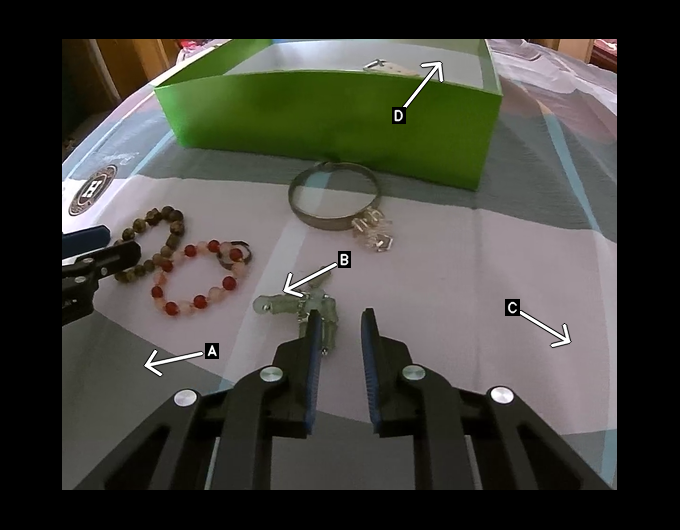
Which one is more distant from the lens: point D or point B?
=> Point D
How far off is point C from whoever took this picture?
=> About 4.5 in
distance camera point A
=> About 5.2 in
